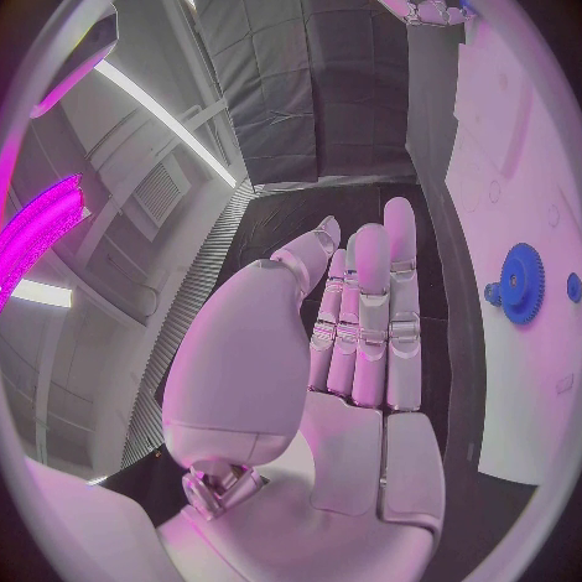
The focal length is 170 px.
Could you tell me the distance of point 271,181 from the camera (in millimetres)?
1297

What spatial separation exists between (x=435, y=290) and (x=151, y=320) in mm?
1901

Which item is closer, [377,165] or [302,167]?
[377,165]

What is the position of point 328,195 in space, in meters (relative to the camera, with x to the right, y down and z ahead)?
(0.262, -0.538, 1.083)

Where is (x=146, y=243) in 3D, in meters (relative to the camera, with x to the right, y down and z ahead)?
(-1.478, -0.396, 1.323)

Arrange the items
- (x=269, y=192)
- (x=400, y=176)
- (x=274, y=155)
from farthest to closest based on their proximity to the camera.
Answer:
(x=269, y=192)
(x=274, y=155)
(x=400, y=176)

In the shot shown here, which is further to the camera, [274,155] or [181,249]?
[181,249]

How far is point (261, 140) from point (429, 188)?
1153mm

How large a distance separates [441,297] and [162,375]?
159.8 centimetres

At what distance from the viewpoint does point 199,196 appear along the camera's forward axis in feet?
6.030

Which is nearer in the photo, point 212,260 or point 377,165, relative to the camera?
point 377,165

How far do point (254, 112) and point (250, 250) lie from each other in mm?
781

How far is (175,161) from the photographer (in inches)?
56.62

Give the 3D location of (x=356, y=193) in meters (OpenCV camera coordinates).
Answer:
(0.433, -0.524, 1.004)

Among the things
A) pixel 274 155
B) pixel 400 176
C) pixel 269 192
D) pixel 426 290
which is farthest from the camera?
pixel 269 192

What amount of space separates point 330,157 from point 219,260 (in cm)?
98.8

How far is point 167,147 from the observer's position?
1.092 metres

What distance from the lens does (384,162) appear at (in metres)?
0.897

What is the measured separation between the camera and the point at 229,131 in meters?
1.894

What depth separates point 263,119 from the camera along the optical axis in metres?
0.909

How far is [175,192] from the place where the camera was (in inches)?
60.31

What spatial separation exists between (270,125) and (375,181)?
79.2 cm

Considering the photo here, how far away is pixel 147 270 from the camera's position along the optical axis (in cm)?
135.5
